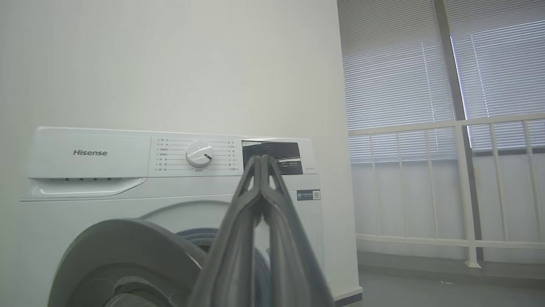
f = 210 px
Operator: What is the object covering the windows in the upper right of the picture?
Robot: It is a set of horizontal window blinds.
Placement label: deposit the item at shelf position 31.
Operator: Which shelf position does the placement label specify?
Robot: Shelf position 31.
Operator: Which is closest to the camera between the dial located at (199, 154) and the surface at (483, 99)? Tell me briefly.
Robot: It looks like the dial located at (199, 154) is nearer.
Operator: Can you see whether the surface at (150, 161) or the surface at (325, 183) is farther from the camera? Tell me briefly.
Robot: The surface at (325, 183) is farther.
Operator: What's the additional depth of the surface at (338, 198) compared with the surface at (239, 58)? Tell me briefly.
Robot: The surface at (338, 198) is farther by 17.8 centimeters.
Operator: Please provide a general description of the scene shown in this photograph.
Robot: A white front-loading appliance stands against a pale wall with its round door open, and the grey fingers of a gripper extend into the foreground. To the right, there is a white railing in front of windows covered by horizontal blinds.
